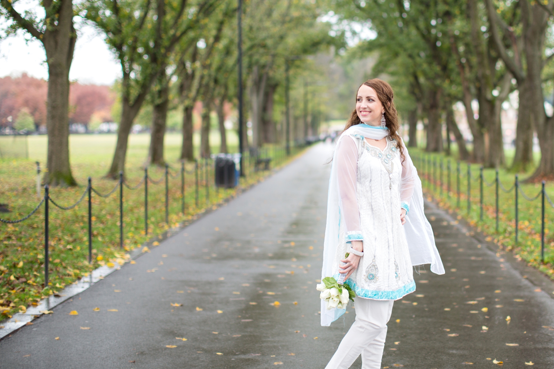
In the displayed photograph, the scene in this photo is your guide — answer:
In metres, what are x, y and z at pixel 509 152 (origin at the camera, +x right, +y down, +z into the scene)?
(19.92, -2.76, 51.16)

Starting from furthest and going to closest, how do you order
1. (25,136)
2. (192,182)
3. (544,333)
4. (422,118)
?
(422,118)
(25,136)
(192,182)
(544,333)

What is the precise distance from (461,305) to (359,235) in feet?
10.7

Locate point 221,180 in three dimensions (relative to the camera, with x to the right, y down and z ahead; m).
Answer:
(-1.79, -0.13, 19.25)

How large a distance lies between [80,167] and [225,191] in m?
10.5

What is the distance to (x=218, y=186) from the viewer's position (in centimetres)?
1923

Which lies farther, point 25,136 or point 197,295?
point 25,136

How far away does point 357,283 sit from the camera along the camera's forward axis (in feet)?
11.0

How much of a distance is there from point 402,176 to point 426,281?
153 inches

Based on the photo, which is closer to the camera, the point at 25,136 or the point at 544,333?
the point at 544,333

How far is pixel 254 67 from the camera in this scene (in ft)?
132

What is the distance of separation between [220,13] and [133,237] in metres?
17.1

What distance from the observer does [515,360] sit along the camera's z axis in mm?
4492

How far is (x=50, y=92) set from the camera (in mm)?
14734

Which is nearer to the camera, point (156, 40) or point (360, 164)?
point (360, 164)

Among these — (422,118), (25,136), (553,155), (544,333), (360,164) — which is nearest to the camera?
(360,164)

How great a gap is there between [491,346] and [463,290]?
191 centimetres

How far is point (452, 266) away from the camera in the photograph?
7.95m

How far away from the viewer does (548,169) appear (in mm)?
16953

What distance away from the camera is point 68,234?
958 cm

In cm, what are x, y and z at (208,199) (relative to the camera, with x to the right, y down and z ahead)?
(-183, 39, 1589)

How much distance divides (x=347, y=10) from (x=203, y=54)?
29.4ft

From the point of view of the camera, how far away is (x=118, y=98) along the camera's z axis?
24266mm
